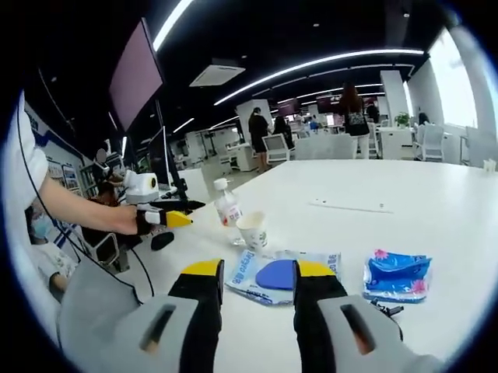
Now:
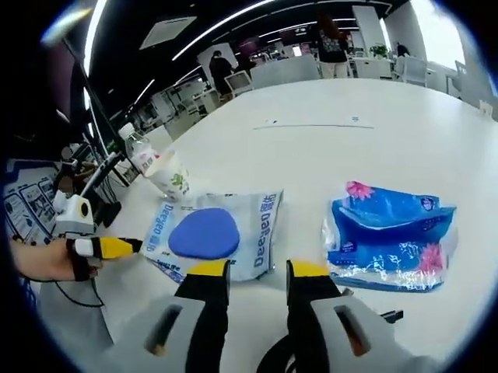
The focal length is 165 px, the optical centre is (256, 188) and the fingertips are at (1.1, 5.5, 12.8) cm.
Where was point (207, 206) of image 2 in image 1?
[285, 258]
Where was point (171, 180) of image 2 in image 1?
[259, 236]
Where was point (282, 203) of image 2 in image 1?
[340, 260]
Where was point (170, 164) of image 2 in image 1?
[261, 224]
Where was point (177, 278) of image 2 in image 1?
[266, 302]
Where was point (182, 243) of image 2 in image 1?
[268, 280]
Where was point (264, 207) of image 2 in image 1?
[330, 261]
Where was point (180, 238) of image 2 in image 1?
[265, 276]
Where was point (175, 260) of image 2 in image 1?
[263, 291]
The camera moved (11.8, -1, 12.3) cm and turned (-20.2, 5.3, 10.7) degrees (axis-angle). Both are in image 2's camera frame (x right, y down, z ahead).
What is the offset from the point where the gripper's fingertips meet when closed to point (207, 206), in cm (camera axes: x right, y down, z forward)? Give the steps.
Same point in image 1: (285, 258)
Lens distortion: too large to triangulate
Estimated depth ≈ 23.3 cm
Right of the camera ≈ -7.2 cm
Down from the camera ≈ 2.6 cm
Offset = (right, down, depth) − fingertips = (-7.2, 2.6, 23.3) − (1.1, 5.5, 12.8) = (-8.3, -2.9, 10.5) cm
Between the fingers? no
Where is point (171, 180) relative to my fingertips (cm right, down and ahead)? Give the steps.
Same point in image 1: (259, 236)
Lens distortion: too large to triangulate
Estimated depth ≈ 24.2 cm
Right of the camera ≈ -13.8 cm
Down from the camera ≈ -1.4 cm
Offset = (right, down, depth) − fingertips = (-13.8, -1.4, 24.2) − (1.1, 5.5, 12.8) = (-14.9, -6.9, 11.4) cm
Between the fingers? no
